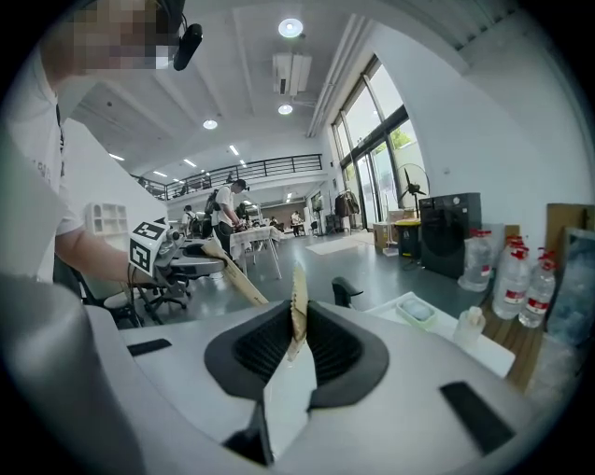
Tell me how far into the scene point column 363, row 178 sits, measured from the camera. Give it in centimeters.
Looks like 377.2 cm.
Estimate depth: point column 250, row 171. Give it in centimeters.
The depth is 565.0 cm.
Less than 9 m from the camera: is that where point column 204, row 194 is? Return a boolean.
True
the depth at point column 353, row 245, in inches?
Close to 117.5 in.
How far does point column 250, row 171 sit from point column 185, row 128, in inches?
About 157.9 in.
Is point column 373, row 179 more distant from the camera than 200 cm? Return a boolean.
True
